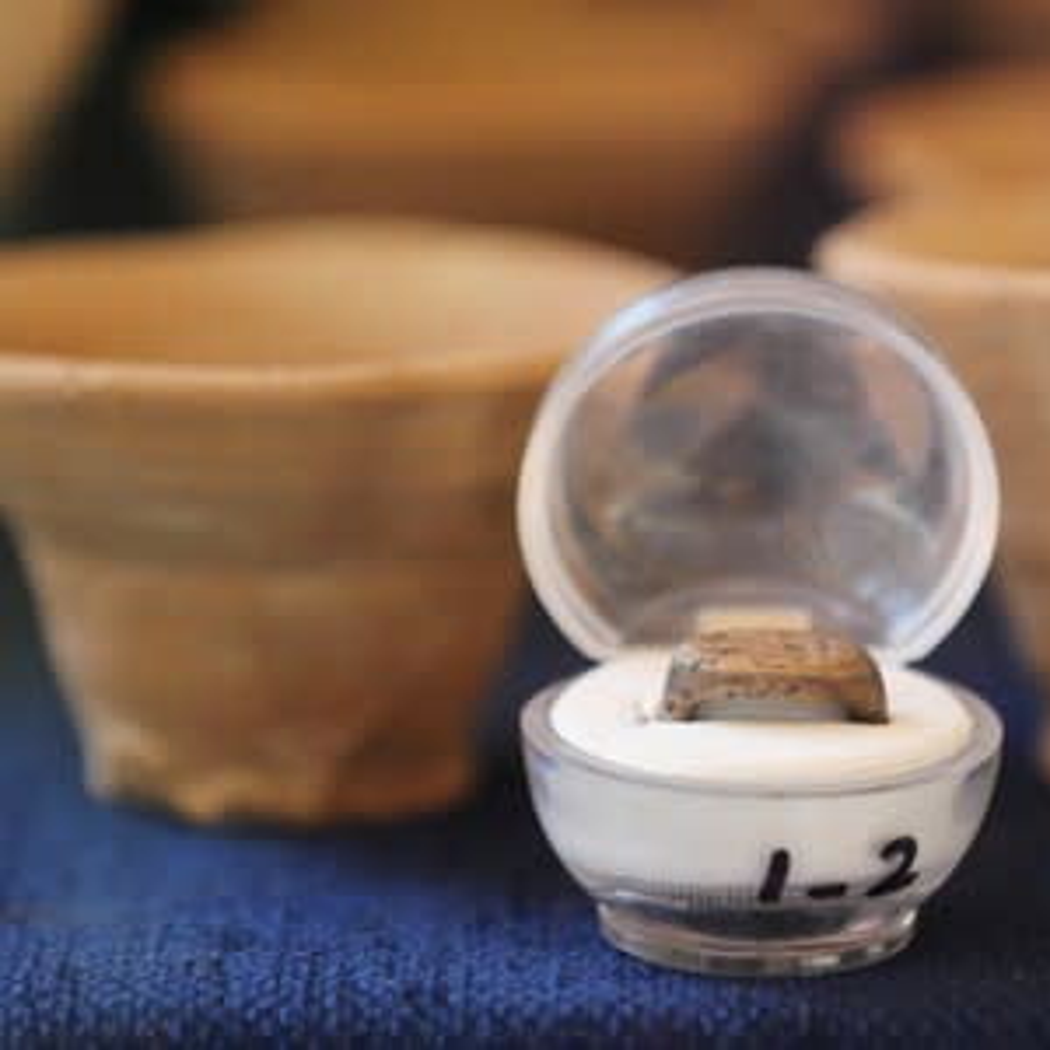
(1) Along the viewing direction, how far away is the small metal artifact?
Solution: 33.9 centimetres.
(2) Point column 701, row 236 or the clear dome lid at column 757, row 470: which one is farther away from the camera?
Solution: Point column 701, row 236.
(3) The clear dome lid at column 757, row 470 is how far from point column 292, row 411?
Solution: 4.3 centimetres.
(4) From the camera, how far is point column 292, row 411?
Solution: 35.8 centimetres.
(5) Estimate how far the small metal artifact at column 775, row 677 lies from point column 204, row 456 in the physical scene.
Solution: 5.9 centimetres.
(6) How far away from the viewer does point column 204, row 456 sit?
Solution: 36.1 centimetres.
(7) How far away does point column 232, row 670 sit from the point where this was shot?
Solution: 37.8 centimetres.
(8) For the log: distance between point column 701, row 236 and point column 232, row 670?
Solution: 12.6 centimetres.
